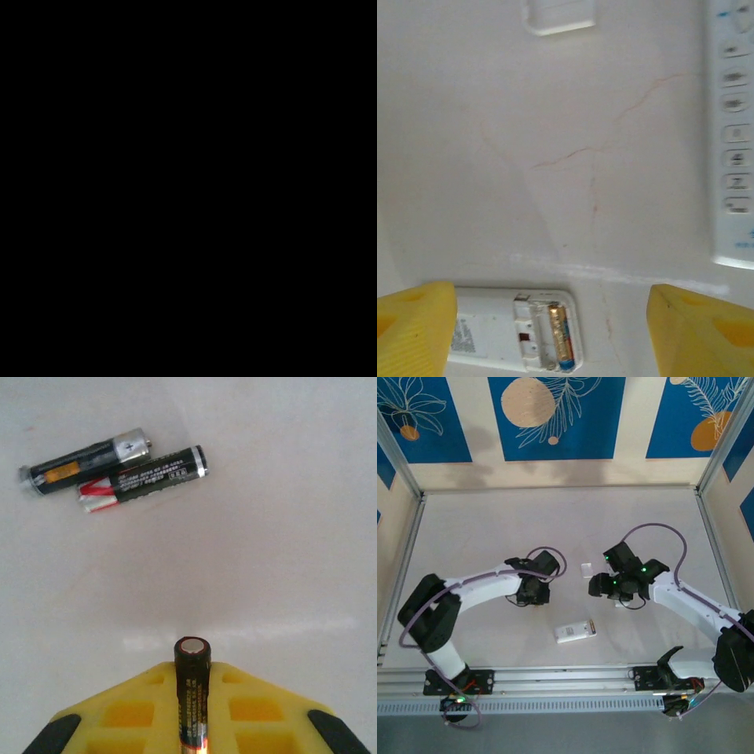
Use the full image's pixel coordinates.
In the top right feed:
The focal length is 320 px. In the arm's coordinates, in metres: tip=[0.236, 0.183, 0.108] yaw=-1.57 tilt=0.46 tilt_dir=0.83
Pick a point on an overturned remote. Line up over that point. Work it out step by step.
Overturned remote: at (485, 333)
Going straight down, the gripper lands at: (607, 219)
Offset right in the picture ≈ -0.075 m
Offset up in the picture ≈ -0.081 m
Picture right, in the arm's axes = (cos(yaw), sin(yaw)) = (cos(-1.57), sin(-1.57)) = (0.001, -1.000)
Picture up, in the arm's axes = (-sin(yaw), cos(yaw)) = (1.000, 0.001)
Move = offset right × picture right + offset up × picture up = -0.075 × (0.001, -1.000) + (-0.081) × (1.000, 0.001) = (-0.081, 0.075) m
Target = tip + move = (0.236, 0.183) + (-0.081, 0.075) = (0.155, 0.258) m
Distance to move = √((-0.081)² + 0.075²) = 0.110 m
Lined up before moving (within 0.02 m)? 0.110 ≥ 0.02, so no
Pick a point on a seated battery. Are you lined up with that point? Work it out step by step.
Seated battery: at (561, 337)
Going straight down, the gripper lands at: (607, 219)
Offset right in the picture ≈ -0.025 m
Offset up in the picture ≈ -0.075 m
Picture right, in the arm's axes = (cos(yaw), sin(yaw)) = (cos(-1.57), sin(-1.57)) = (0.001, -1.000)
Picture up, in the arm's axes = (-sin(yaw), cos(yaw)) = (1.000, 0.001)
Move = offset right × picture right + offset up × picture up = -0.025 × (0.001, -1.000) + (-0.075) × (1.000, 0.001) = (-0.075, 0.025) m
Target = tip + move = (0.236, 0.183) + (-0.075, 0.025) = (0.161, 0.208) m
Distance to move = √((-0.075)² + 0.025²) = 0.079 m
Lined up (within 0.02 m)? 0.079 ≥ 0.02, so no
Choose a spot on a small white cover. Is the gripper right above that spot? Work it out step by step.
Small white cover: at (559, 13)
Going straight down, the gripper lands at: (607, 219)
Offset right in the picture ≈ -0.030 m
Offset up in the picture ≈ 0.113 m
Picture right, in the arm's axes = (cos(yaw), sin(yaw)) = (cos(-1.57), sin(-1.57)) = (0.001, -1.000)
Picture up, in the arm's axes = (-sin(yaw), cos(yaw)) = (1.000, 0.001)
Move = offset right × picture right + offset up × picture up = -0.030 × (0.001, -1.000) + 0.113 × (1.000, 0.001) = (0.113, 0.030) m
Target = tip + move = (0.236, 0.183) + (0.113, 0.030) = (0.349, 0.213) m
Distance to move = √(0.113² + 0.030²) = 0.117 m
Lined up (within 0.02 m)? 0.117 ≥ 0.02, so no
